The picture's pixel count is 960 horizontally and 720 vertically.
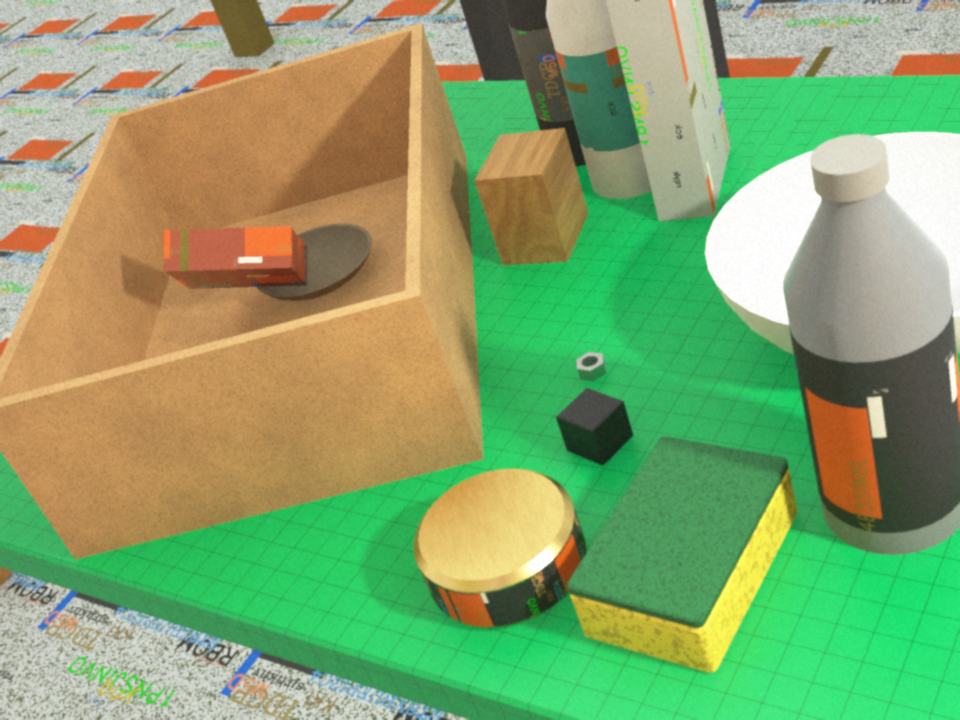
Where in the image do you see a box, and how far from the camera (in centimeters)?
(235, 257), 86.2 centimeters

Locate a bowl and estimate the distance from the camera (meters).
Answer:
(327,261), 0.957 meters

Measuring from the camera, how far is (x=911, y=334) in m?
0.52

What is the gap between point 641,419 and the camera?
0.72 metres

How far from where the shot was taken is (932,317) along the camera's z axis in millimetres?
521

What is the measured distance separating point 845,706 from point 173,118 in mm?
700

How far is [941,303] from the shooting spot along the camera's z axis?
1.714 feet

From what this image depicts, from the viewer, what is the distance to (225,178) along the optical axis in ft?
3.40

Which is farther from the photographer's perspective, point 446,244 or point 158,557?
point 446,244

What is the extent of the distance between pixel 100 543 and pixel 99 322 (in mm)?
176

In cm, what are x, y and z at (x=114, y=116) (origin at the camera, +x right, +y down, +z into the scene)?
(-29.1, -19.4, 100.5)

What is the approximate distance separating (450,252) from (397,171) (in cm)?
24.4

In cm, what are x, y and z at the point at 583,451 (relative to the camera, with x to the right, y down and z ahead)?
(5.8, 5.1, 70.6)

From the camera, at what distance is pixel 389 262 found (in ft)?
3.08

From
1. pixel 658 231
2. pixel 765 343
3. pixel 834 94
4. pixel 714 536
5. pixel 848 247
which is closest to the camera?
pixel 848 247

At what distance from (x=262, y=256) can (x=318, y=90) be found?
0.19 meters

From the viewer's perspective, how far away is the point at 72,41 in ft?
13.74

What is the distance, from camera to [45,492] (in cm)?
73.9

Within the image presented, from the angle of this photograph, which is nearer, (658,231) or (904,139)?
(904,139)
